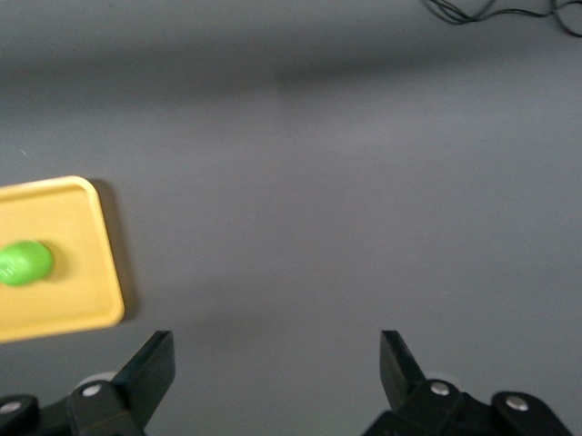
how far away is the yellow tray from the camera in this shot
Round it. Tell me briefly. Close to 64 centimetres.
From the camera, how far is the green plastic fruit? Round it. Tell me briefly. About 57 centimetres.
